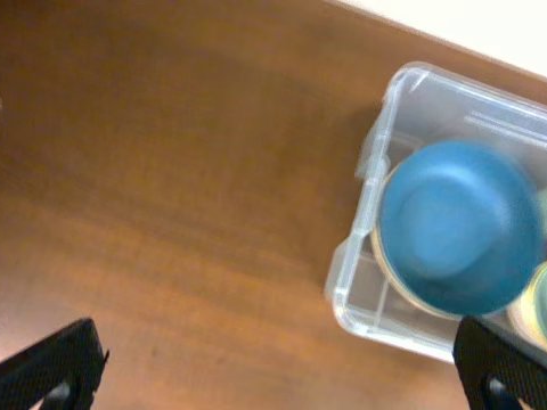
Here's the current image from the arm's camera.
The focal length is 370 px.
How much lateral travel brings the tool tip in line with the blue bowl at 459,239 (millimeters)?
Just about 224 millimeters right.

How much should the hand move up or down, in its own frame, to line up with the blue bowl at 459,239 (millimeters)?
In the end effector's frame, the vertical correction needed to align with the blue bowl at 459,239 is 171 millimeters down.

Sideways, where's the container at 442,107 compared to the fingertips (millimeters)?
181 millimeters right to line up with the container at 442,107.

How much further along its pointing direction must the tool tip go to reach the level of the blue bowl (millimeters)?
Still 328 millimeters.

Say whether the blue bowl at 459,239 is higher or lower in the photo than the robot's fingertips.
In the photo, the blue bowl at 459,239 appears higher than the robot's fingertips.

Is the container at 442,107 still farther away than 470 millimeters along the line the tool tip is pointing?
Nope

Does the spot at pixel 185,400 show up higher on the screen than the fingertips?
Nope.

